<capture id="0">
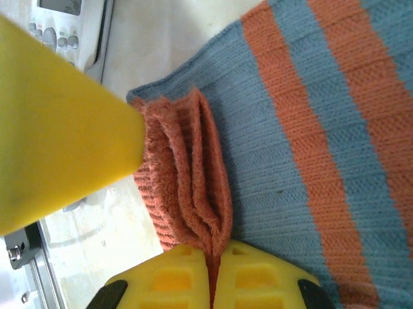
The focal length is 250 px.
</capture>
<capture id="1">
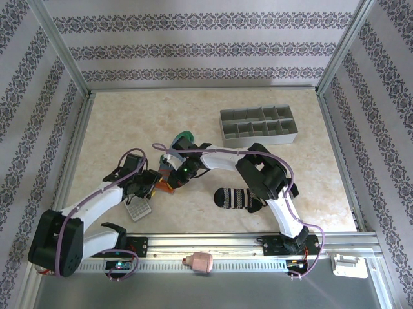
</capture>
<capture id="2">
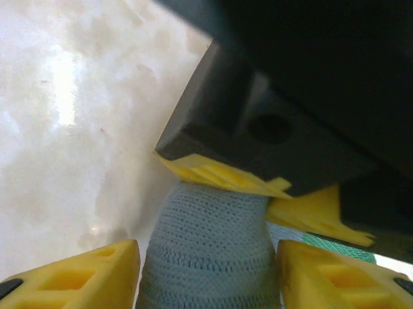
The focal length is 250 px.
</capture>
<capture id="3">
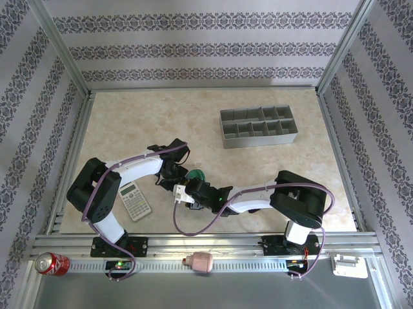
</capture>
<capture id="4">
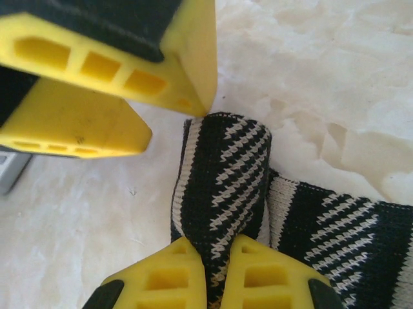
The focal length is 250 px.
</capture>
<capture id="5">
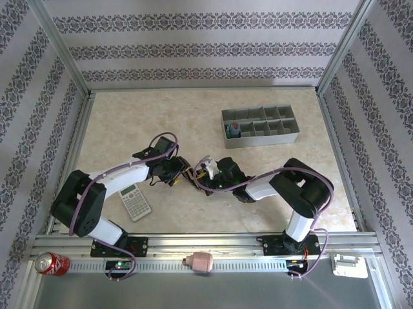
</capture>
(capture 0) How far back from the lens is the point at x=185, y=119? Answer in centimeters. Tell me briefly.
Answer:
The point at x=185, y=119 is at a depth of 9.0 cm.
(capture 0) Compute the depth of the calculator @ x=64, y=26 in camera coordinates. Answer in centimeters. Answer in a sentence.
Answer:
From where the picture was taken, the calculator @ x=64, y=26 is about 13.9 cm away.
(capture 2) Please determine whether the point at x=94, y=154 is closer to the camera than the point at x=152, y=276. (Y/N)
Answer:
N
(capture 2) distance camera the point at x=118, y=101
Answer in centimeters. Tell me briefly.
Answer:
The depth of the point at x=118, y=101 is 10.9 cm.
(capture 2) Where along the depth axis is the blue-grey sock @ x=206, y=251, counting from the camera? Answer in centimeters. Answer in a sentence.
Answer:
As far as I can tell, the blue-grey sock @ x=206, y=251 is 7.0 cm from the camera.
